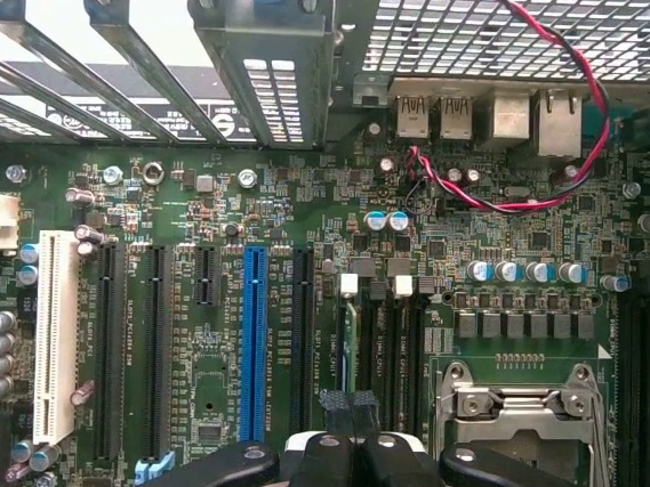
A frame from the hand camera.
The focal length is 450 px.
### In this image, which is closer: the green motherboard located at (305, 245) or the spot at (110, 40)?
spot at (110, 40)

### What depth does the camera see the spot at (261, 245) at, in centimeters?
19.7

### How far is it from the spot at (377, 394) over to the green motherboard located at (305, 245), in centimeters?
7.2

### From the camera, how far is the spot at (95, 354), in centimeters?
19.4

